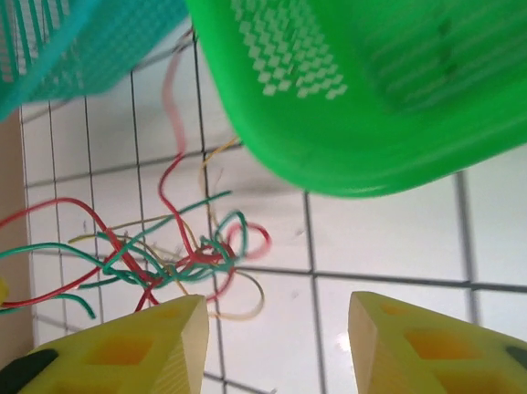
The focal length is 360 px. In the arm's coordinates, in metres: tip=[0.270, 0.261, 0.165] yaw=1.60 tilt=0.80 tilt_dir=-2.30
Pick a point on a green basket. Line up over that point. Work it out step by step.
Green basket: pixel (373, 75)
Where the gripper would land: (428, 246)
Gap right in the image ≈ -0.025 m
Gap up in the image ≈ 0.104 m
Image right, in the arm's axes = (cos(yaw), sin(yaw)) = (cos(1.60), sin(1.60)) = (-0.029, 1.000)
Image up, in the arm's axes = (-sin(yaw), cos(yaw)) = (-1.000, -0.029)
Move = gap right × image right + gap up × image up = -0.025 × (-0.029, 1.000) + 0.104 × (-1.000, -0.029) = (-0.103, -0.028) m
Goal = tip + move = (0.270, 0.261) + (-0.103, -0.028) = (0.167, 0.233) m
Distance to move = √((-0.103)² + (-0.028)²) = 0.107 m
Lined up before moving (within 0.02 m)? 0.107 ≥ 0.02, so no
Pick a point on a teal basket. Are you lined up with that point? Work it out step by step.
Teal basket: pixel (68, 24)
Where the gripper would land: (428, 246)
Gap right in the image ≈ -0.194 m
Gap up in the image ≈ 0.150 m
Image right, in the arm's axes = (cos(yaw), sin(yaw)) = (cos(1.60), sin(1.60)) = (-0.029, 1.000)
Image up, in the arm's axes = (-sin(yaw), cos(yaw)) = (-1.000, -0.029)
Move = gap right × image right + gap up × image up = -0.194 × (-0.029, 1.000) + 0.150 × (-1.000, -0.029) = (-0.144, -0.198) m
Goal = tip + move = (0.270, 0.261) + (-0.144, -0.198) = (0.126, 0.063) m
Distance to move = √((-0.144)² + (-0.198)²) = 0.245 m
Lined up (within 0.02 m)? 0.245 ≥ 0.02, so no
